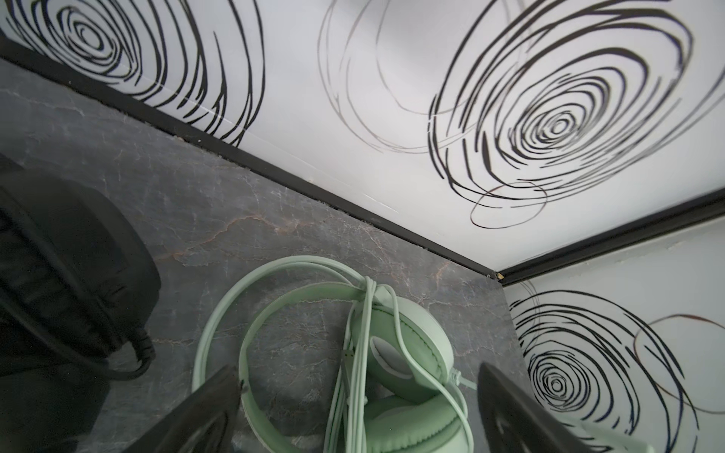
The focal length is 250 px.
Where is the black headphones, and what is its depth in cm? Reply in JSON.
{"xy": [79, 274], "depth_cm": 11.1}
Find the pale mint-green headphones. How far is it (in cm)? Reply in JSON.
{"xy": [416, 420], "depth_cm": 19.0}
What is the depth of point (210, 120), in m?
0.30
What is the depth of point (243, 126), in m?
0.31
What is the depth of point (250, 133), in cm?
31.6
